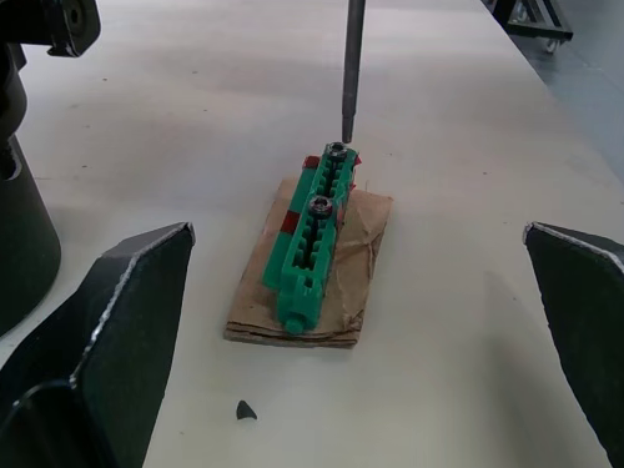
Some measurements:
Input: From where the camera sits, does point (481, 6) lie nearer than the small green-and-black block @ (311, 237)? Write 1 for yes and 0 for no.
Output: 0
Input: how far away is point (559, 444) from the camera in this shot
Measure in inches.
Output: About 3.7 inches.
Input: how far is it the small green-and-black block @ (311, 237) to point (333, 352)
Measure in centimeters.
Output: About 2.6 centimeters.
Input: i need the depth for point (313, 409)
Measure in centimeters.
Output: About 9.7 centimeters.
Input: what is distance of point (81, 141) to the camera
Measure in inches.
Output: About 6.2 inches.
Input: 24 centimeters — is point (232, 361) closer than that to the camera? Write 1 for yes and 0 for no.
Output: 1
